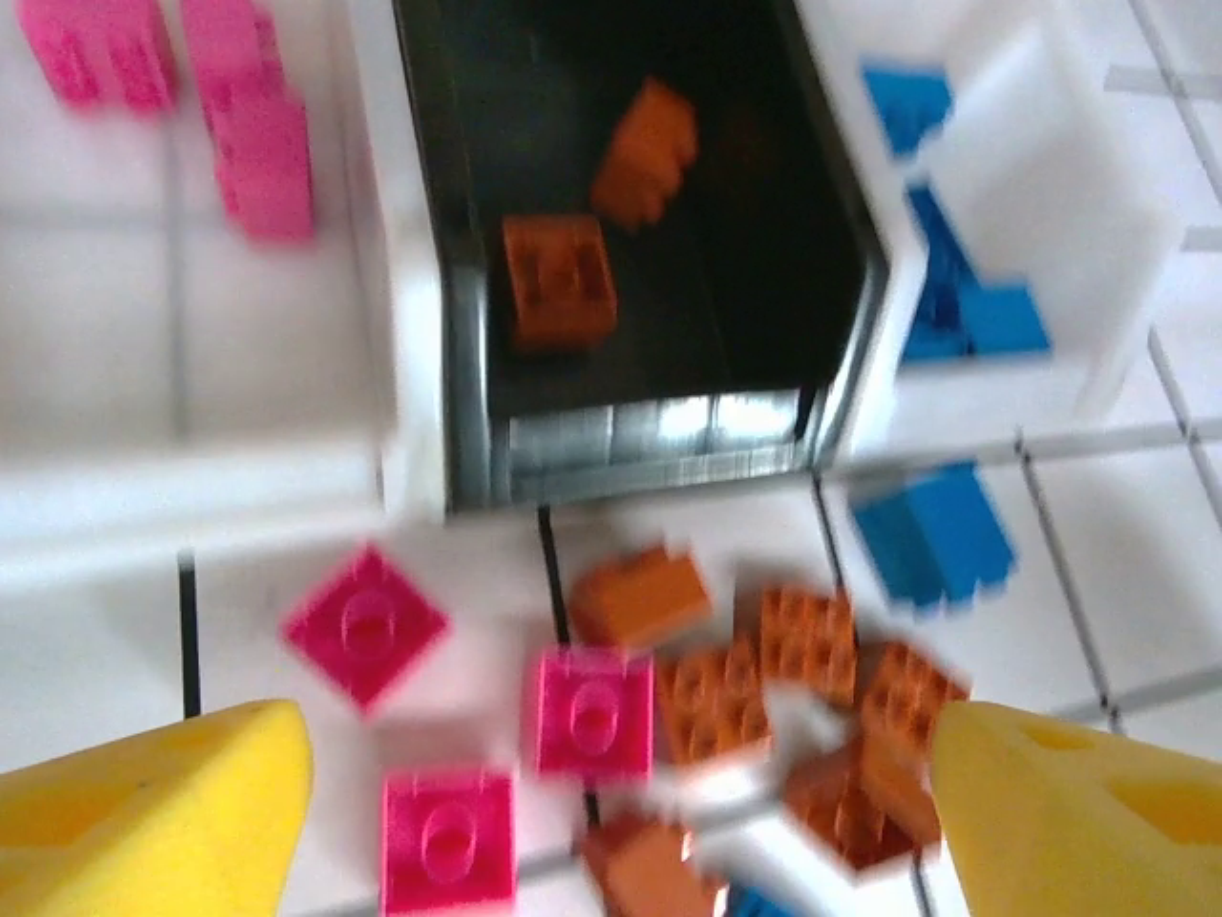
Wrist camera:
Q1. Is the hot pink lego at pixel 587,717 narrow enough to go between the gripper's fingers at their full opening of 7 cm?
A1. Yes.

Q2. Vertically in the image, from the hot pink lego at pixel 587,717 to the blue brick at pixel 913,100: up or down?
A2. up

Q3. Does the blue brick at pixel 913,100 have to move left or right to be centred horizontally in the picture?
A3. left

Q4. I'm trying to figure out the layout here. Is the hot pink lego at pixel 587,717 on the left or the right of the blue brick at pixel 913,100 in the photo?
A4. left

Q5. Would getting the blue brick at pixel 913,100 to the hot pink lego at pixel 587,717 involve moving it closer to the camera or farther from the camera?
A5. closer

